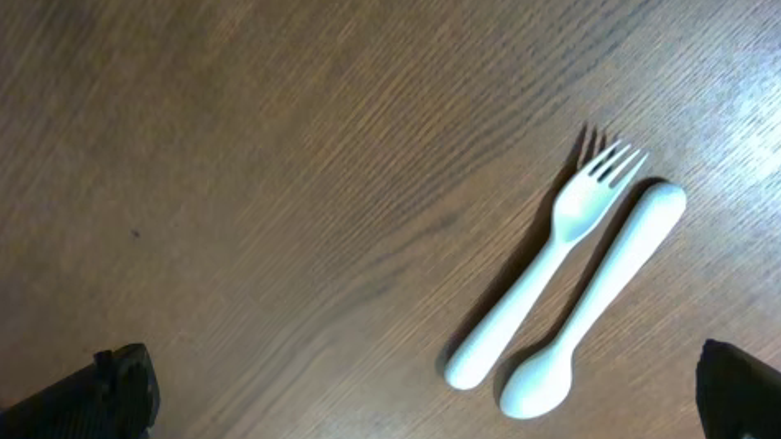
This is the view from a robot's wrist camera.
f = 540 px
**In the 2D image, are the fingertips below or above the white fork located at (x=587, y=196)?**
Below

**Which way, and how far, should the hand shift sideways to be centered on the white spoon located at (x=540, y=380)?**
Right 6.9 centimetres

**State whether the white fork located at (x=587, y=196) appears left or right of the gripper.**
Right

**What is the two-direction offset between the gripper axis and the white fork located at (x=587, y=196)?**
Right 8.2 centimetres / down 4.2 centimetres

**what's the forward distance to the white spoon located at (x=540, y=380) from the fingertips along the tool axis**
14.8 centimetres

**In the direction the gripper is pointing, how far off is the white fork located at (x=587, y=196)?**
15.7 centimetres

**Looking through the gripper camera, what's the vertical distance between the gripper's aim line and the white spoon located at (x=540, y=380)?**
Down 15.0 centimetres

